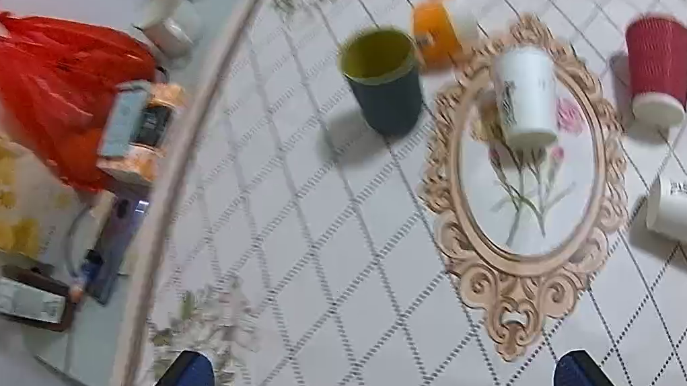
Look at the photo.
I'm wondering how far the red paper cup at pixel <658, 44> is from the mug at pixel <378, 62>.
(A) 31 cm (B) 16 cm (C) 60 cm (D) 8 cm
A
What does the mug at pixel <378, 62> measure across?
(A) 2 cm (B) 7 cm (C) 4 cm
B
